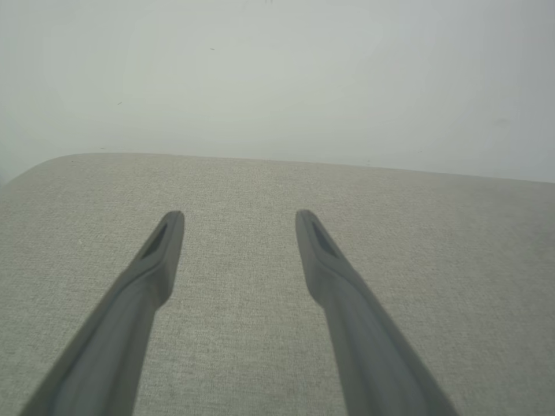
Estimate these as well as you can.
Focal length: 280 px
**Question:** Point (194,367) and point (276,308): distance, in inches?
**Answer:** 3.0 inches

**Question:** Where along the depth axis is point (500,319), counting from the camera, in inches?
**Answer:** 10.1 inches

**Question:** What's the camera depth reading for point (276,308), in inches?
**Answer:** 9.3 inches

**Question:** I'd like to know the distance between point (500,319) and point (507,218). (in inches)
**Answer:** 7.6 inches

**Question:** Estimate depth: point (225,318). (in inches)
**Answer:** 8.8 inches

